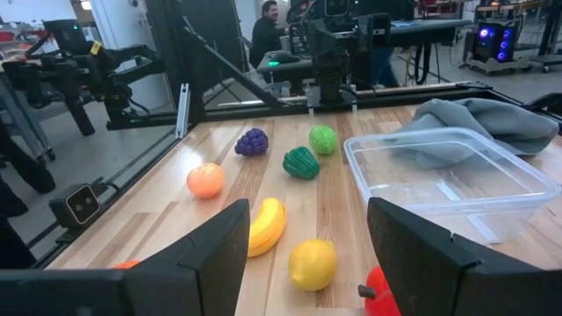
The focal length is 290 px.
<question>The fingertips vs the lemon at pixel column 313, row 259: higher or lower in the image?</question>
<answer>Higher.</answer>
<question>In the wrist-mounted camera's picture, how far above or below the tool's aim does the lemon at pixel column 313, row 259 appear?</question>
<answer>0.113 m down.</answer>
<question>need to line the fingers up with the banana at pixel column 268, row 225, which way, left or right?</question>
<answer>Left.</answer>
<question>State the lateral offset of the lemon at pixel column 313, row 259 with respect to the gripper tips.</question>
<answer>0.016 m to the right.</answer>
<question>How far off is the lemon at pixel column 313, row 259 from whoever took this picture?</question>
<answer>0.250 m.</answer>
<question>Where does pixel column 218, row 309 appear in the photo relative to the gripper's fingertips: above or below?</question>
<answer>Below.</answer>
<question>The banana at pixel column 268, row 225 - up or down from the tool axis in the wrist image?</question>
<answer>Down.</answer>
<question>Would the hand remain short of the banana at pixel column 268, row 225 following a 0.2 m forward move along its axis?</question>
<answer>No.</answer>
